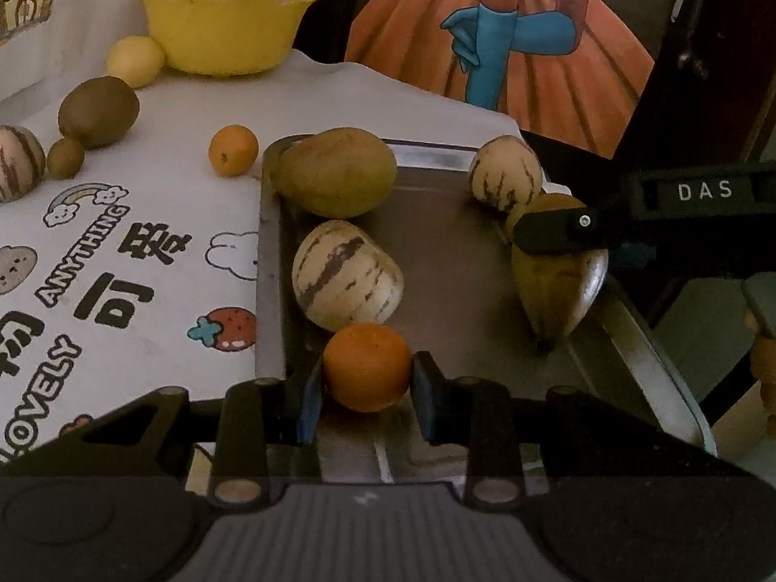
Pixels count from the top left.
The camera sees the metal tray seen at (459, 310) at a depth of 22.6cm.
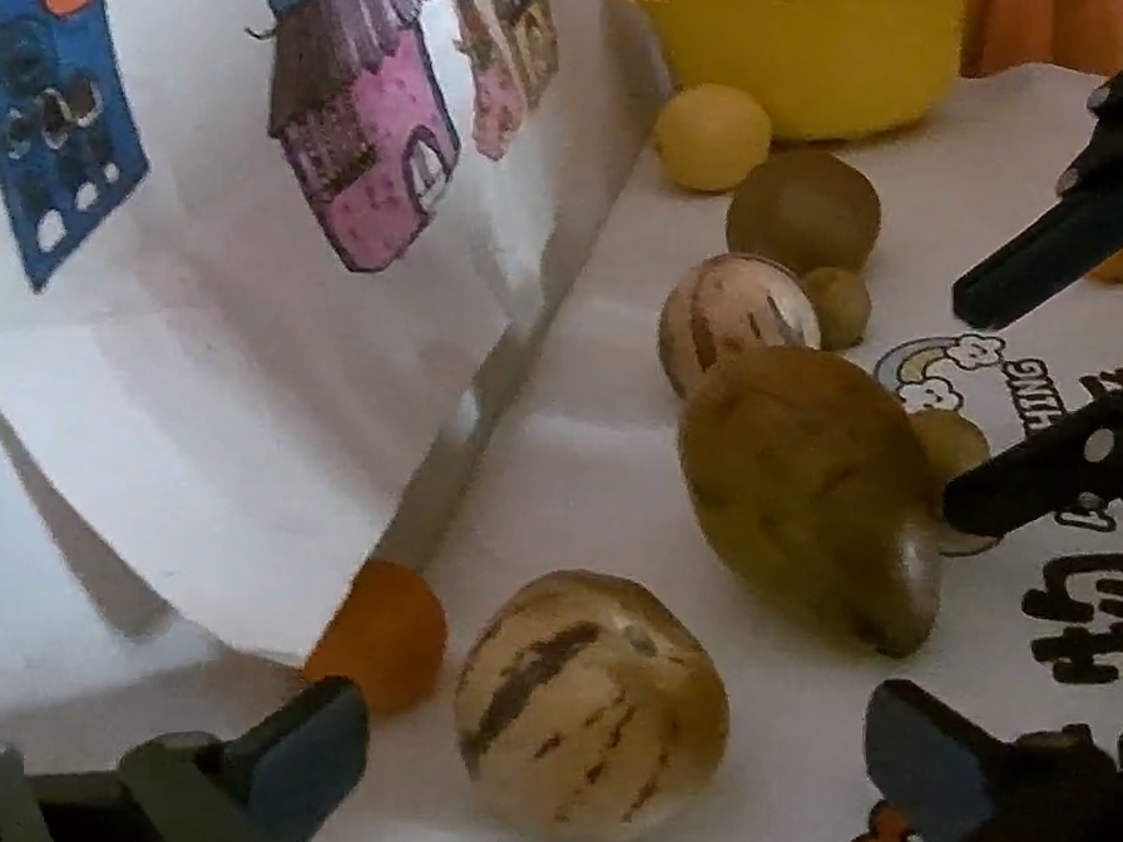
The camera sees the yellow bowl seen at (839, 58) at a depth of 44.2cm.
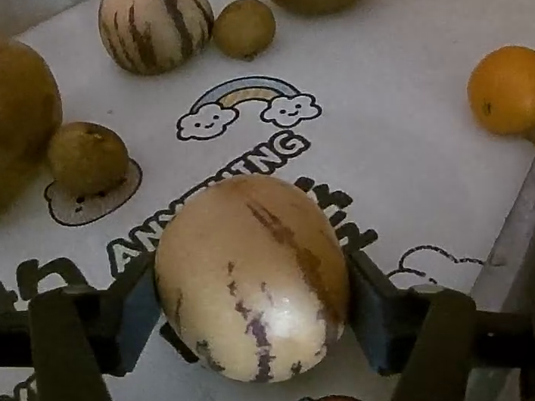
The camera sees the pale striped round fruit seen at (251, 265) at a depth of 11.4cm.
